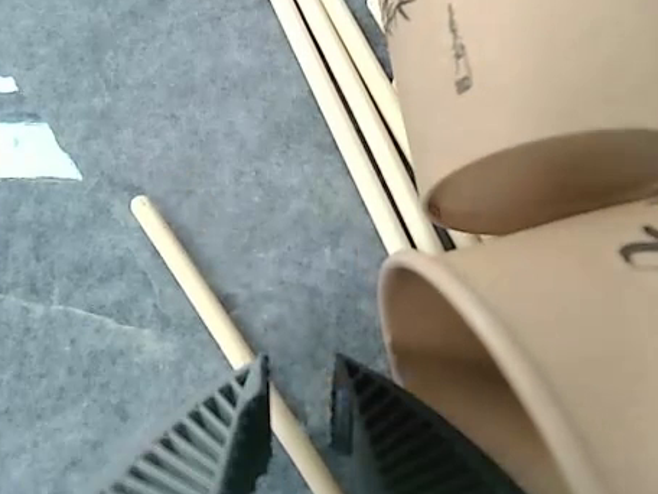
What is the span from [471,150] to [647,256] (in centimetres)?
3.5

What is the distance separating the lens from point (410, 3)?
0.12 meters

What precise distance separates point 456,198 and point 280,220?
4.8cm

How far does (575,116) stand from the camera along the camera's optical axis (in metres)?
0.10

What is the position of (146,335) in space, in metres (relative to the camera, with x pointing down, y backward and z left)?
(0.021, -0.152, 0.043)

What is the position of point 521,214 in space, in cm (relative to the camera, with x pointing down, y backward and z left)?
(-0.7, -13.5, -4.0)

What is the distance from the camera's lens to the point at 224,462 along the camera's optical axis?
0.09 m

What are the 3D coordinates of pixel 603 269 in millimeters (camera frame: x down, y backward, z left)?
(3, -87, -36)

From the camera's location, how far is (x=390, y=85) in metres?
0.17

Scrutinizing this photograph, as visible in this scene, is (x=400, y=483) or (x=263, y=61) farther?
(x=263, y=61)

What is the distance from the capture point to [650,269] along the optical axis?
8.7cm

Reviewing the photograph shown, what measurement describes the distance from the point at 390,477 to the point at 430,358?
46mm

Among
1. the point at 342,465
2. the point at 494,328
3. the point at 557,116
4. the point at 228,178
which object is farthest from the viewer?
the point at 228,178

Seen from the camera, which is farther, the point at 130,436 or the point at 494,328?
the point at 130,436

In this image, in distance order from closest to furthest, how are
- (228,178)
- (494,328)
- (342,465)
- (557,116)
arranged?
(494,328)
(557,116)
(342,465)
(228,178)

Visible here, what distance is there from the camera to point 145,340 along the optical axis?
5.97 inches

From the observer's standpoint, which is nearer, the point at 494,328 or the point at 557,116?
the point at 494,328

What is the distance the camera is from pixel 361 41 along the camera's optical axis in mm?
171

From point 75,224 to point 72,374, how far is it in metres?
0.04

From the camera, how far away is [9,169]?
0.17 metres

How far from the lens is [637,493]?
0.07 meters

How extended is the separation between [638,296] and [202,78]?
125 mm

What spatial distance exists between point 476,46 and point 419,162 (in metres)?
0.03
